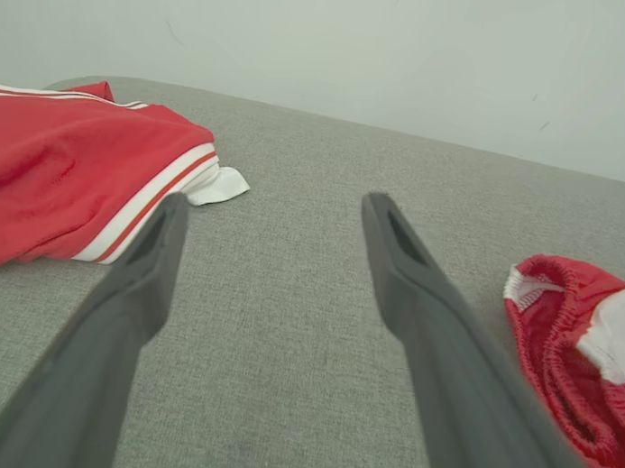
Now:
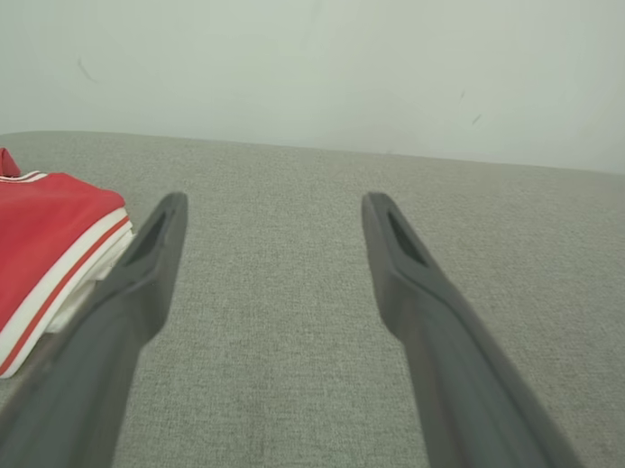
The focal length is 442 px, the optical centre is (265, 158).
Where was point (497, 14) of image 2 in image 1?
[585, 21]
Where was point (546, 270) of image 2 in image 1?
[606, 265]
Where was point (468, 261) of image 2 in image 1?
[529, 244]
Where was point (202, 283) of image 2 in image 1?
[276, 219]
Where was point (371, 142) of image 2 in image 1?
[434, 134]
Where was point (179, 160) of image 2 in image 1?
[255, 116]
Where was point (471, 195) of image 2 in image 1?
[536, 189]
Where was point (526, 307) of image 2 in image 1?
hidden
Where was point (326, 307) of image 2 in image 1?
hidden
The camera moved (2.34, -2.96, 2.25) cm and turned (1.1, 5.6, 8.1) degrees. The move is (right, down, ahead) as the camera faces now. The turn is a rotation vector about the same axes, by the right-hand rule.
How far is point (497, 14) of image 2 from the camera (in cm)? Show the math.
Match in image 1: (585, 21)
Lens distortion: too large to triangulate
Depth by eye: about 57.2 cm
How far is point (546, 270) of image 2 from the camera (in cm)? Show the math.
Match in image 1: (606, 265)
Lens distortion: too large to triangulate
Depth by eye: about 30.8 cm
